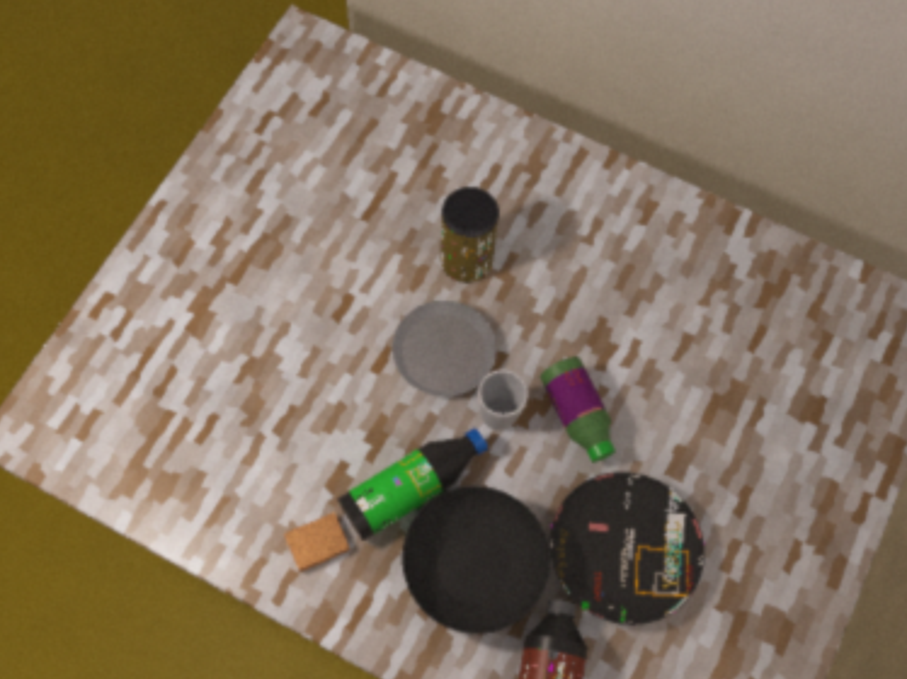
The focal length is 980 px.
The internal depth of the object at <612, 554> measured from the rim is 2.1 centimetres.
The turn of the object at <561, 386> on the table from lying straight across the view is 67 deg.
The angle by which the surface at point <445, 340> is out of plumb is 90 deg.
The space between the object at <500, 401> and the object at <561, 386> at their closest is 3.5 centimetres.
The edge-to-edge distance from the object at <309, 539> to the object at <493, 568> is 6.6 centimetres.
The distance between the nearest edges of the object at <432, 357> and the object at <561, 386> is 5.7 centimetres.
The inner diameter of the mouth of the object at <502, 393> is 5.0 centimetres.
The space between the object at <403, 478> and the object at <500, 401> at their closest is 1.6 centimetres.
